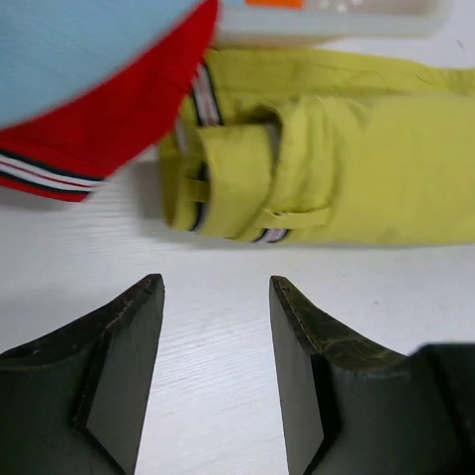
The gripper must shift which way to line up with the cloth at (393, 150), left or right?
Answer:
Right.
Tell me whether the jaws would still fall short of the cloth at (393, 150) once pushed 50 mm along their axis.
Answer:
Yep.
